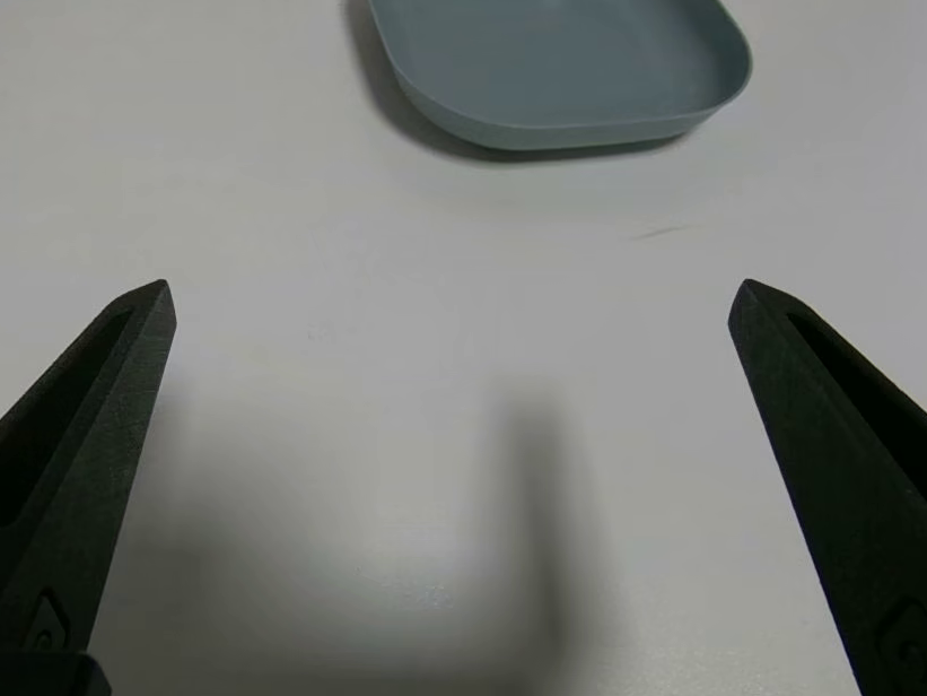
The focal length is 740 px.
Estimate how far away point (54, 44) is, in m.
0.27
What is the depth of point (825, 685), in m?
0.17
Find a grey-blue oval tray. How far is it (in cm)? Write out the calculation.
Location: (563, 38)
Opposite edges: (382, 37), (743, 37)
Size in pixels = 743 - 382 = 361 px
Physical size ≈ 13.6 cm
Distance from the camera = focal length * physical size / size in pixels = 740 * 13.6 / 361 = 27.9 cm
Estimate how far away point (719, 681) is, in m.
0.17
